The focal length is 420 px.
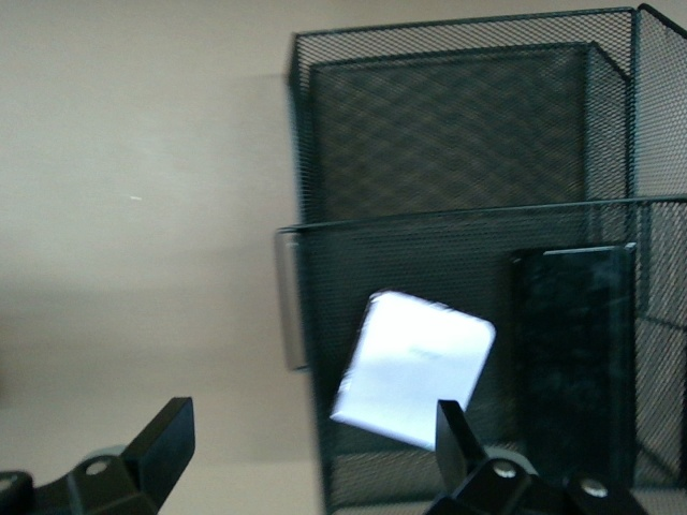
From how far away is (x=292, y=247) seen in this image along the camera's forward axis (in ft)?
0.787

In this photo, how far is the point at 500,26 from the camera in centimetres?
35.5

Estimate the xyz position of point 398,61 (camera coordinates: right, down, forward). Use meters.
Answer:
(0.046, -0.171, 0.358)

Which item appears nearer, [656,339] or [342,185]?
[656,339]

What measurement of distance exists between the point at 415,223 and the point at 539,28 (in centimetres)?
24.1

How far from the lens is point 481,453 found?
115mm

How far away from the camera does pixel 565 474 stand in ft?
0.850

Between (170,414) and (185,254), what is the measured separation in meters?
0.275

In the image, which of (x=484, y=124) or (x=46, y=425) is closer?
(x=484, y=124)

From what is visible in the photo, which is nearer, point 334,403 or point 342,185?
point 334,403

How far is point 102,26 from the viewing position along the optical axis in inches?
14.25

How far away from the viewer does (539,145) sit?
0.366m

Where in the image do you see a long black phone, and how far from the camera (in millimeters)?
[574,366], 248 millimeters

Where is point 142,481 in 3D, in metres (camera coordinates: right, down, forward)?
(-0.055, 0.060, 0.112)

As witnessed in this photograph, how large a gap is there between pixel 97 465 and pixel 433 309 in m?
0.182

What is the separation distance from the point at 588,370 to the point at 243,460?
1.068 feet

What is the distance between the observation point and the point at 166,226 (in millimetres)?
383

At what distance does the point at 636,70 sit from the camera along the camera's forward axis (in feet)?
0.961

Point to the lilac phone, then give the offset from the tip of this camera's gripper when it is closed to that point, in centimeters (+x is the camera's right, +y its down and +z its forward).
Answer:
(413,368), offset (5.1, 0.5, 8.2)
